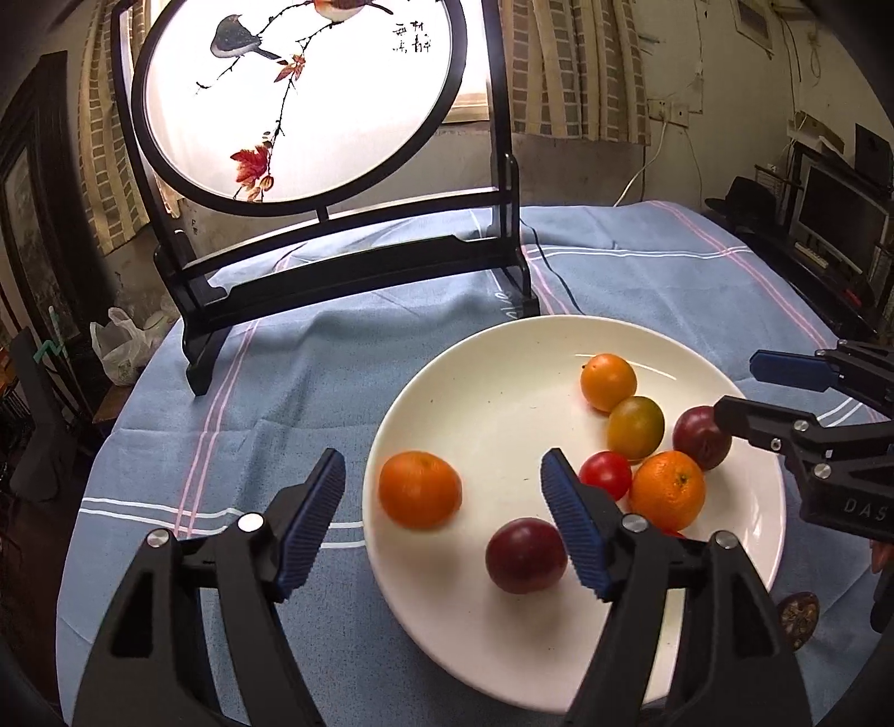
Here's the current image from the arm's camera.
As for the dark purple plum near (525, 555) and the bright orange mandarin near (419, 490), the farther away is the bright orange mandarin.
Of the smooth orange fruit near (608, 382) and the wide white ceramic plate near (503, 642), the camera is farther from the smooth orange fruit.
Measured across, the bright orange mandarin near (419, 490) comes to 1.7 inches.
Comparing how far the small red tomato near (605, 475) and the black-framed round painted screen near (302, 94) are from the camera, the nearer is the small red tomato.
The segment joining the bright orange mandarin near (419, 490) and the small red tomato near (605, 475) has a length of 3.8 inches.
